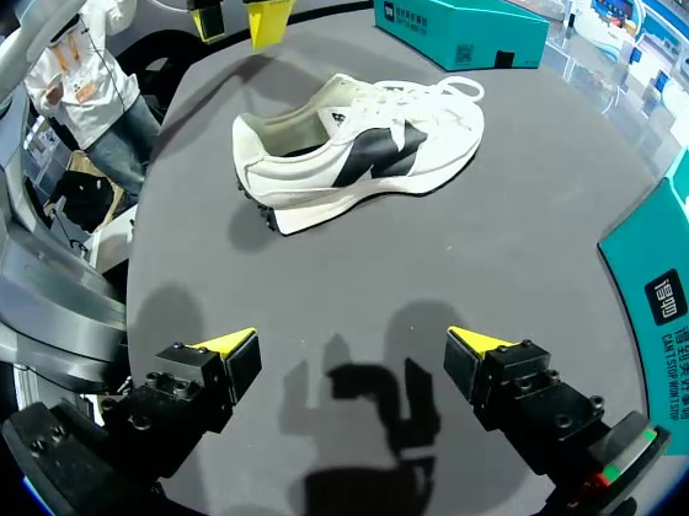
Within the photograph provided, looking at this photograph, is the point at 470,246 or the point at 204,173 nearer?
the point at 470,246

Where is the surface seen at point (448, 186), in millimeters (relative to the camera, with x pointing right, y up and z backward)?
(118, 81, -272)

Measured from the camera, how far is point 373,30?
50.8cm

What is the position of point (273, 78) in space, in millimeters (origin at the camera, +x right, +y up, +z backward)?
(-154, 376, -440)

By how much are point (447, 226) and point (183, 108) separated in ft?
2.061

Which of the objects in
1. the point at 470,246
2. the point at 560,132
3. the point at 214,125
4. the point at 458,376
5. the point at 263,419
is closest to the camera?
the point at 458,376

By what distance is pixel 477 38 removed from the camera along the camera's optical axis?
30.3 centimetres

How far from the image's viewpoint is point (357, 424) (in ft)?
0.631

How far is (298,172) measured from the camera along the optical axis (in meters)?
0.214

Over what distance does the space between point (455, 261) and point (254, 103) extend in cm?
43.4

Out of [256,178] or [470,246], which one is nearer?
[256,178]

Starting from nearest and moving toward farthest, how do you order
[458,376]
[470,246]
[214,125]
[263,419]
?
1. [458,376]
2. [263,419]
3. [470,246]
4. [214,125]

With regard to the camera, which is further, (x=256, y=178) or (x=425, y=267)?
(x=425, y=267)

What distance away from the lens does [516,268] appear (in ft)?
0.729

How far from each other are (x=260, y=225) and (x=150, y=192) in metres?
0.263

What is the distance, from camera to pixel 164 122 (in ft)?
1.506

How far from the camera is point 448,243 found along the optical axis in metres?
0.245

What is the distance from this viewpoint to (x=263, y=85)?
431mm

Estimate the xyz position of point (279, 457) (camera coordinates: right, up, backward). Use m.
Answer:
(-0.061, -0.187, -0.185)

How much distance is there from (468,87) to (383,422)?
49.8cm

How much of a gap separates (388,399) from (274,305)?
0.138 m

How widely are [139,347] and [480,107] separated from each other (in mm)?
601

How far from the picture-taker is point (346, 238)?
26.4 cm
